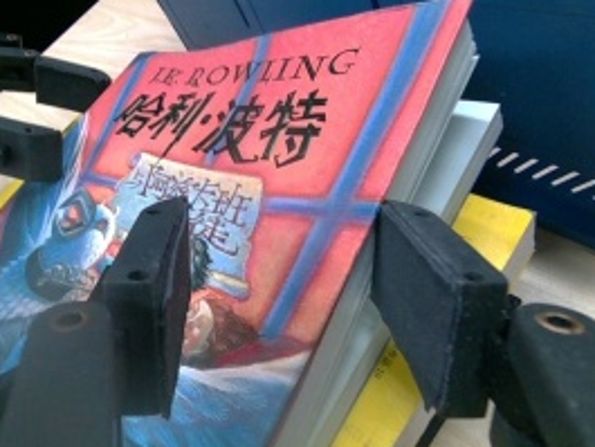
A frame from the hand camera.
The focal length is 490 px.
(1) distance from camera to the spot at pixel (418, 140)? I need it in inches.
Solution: 5.0 inches
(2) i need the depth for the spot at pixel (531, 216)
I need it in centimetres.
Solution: 12.6 centimetres
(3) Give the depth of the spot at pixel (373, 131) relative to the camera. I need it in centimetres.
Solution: 13.1 centimetres
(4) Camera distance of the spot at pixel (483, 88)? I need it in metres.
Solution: 0.164 metres
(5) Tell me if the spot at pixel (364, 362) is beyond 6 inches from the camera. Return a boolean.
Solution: false
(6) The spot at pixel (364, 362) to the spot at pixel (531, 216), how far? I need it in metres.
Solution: 0.054 metres
